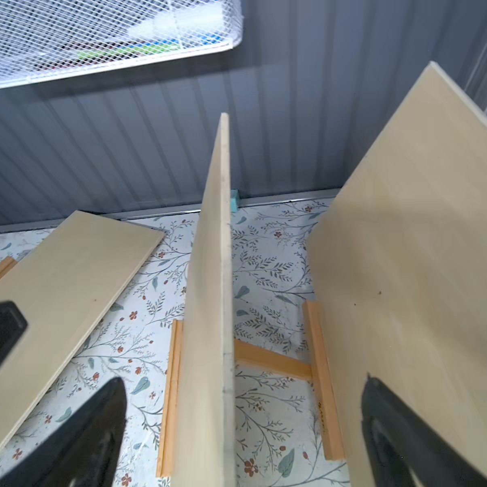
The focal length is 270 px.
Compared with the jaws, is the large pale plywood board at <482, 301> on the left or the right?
right
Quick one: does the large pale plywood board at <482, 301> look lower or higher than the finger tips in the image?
higher
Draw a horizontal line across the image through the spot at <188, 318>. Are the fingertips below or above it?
below
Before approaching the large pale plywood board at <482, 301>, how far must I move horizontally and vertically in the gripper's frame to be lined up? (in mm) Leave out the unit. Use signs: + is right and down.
[173, 41]
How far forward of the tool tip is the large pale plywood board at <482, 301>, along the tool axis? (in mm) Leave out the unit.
100
